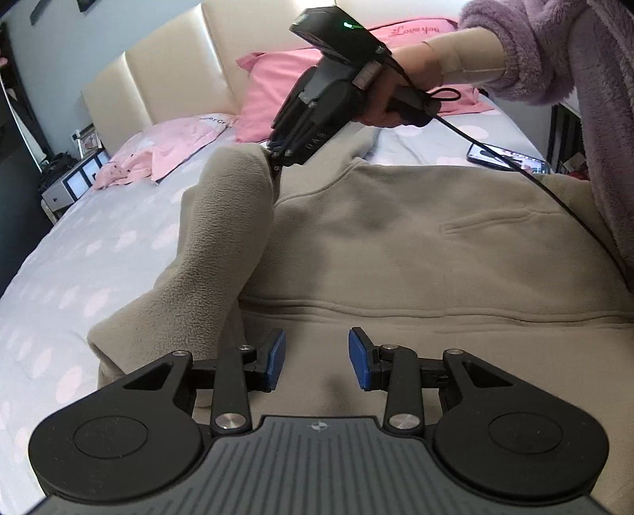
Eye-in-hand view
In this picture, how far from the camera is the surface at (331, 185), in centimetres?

39.9 cm

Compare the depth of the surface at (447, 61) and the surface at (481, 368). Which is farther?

the surface at (447, 61)

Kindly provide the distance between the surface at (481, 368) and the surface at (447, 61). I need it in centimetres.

29.6 cm

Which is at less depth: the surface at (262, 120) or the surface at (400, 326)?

the surface at (400, 326)

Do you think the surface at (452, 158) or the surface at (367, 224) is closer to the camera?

the surface at (367, 224)

